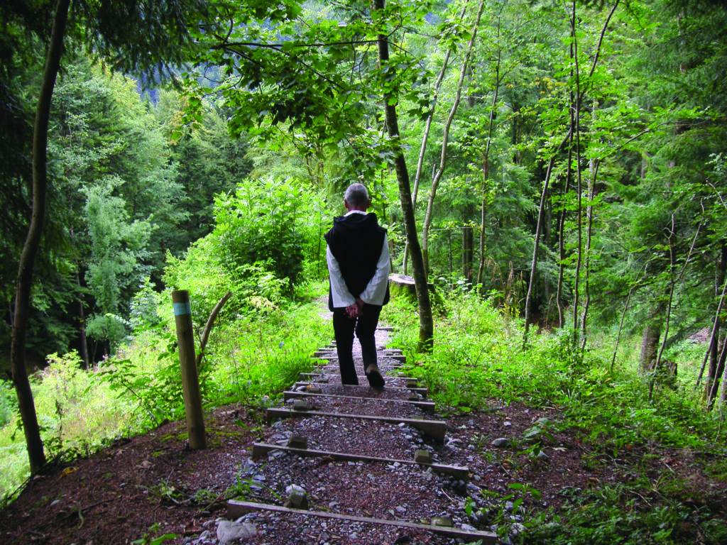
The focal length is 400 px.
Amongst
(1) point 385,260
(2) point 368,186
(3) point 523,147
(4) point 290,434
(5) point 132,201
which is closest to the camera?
(4) point 290,434

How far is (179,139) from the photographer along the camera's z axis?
4965 millimetres

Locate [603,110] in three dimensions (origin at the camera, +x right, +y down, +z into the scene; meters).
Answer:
(4.25, -2.87, 7.11)

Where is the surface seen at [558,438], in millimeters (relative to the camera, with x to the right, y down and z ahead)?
(1951, 1667, 4027)

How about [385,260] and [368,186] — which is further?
[368,186]

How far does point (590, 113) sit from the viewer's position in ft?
23.7

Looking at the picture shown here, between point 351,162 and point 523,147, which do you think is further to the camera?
point 523,147

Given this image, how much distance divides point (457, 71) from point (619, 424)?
1001cm

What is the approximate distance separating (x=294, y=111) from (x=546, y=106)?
622 cm

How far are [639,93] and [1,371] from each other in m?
12.9

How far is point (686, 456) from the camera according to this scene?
375 centimetres

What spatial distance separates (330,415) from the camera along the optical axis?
3926mm

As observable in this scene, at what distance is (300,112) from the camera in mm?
3674

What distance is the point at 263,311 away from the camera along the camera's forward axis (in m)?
8.37

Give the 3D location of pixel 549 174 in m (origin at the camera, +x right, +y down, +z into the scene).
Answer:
(3.46, -1.82, 7.50)

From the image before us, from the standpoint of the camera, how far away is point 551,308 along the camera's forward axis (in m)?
18.0

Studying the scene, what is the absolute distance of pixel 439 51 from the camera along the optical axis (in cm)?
1188

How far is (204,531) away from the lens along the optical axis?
2387mm

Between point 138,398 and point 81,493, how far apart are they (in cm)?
125

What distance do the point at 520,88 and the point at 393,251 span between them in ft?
30.7

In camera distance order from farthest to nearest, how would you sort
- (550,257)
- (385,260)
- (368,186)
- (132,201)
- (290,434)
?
(132,201)
(550,257)
(368,186)
(385,260)
(290,434)

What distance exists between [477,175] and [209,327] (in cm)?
1135

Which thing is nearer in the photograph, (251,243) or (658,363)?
(658,363)
